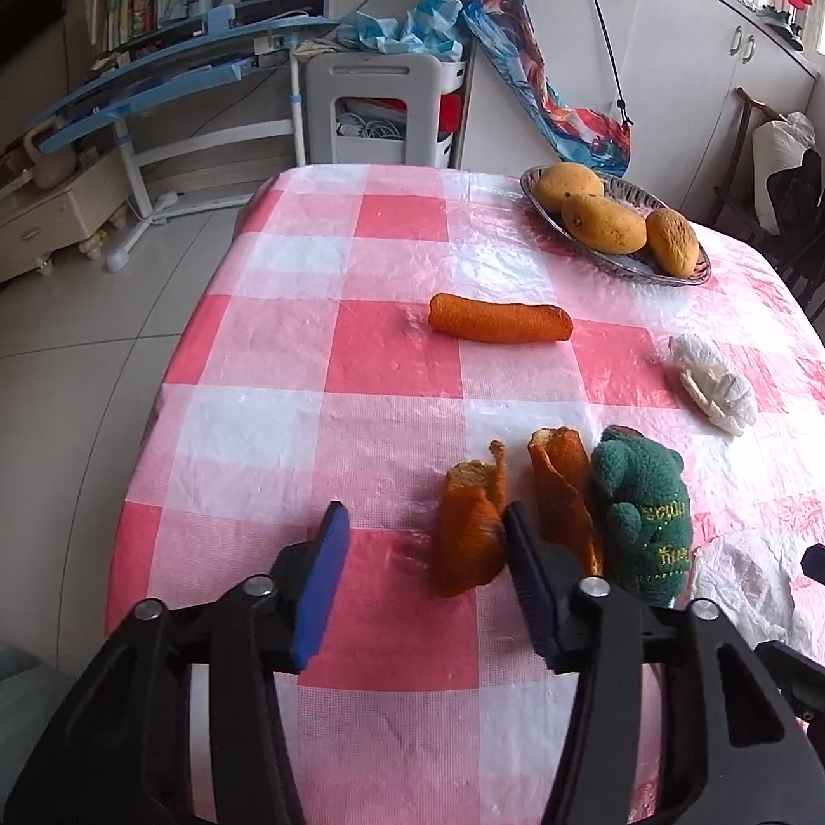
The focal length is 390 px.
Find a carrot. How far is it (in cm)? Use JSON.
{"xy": [458, 316], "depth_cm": 16.5}
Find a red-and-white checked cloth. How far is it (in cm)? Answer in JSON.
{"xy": [310, 385], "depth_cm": 15.3}
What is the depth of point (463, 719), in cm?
9.2
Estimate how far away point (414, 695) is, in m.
0.096
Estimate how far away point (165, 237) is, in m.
0.941
